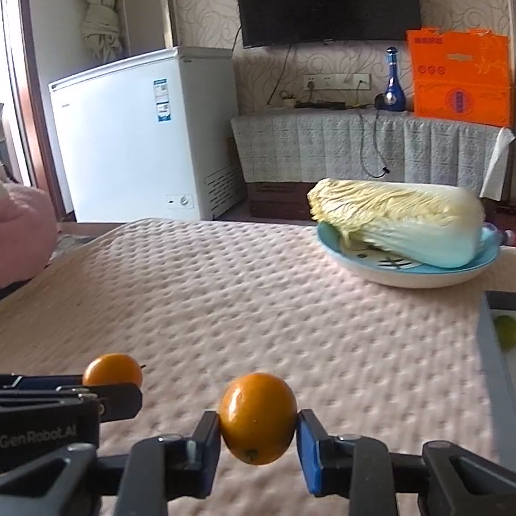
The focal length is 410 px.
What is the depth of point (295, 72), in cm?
188.1
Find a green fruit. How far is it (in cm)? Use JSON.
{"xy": [509, 330], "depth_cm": 27.8}
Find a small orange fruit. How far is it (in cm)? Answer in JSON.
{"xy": [256, 410], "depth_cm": 13.4}
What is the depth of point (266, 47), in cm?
184.8
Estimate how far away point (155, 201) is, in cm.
189.9
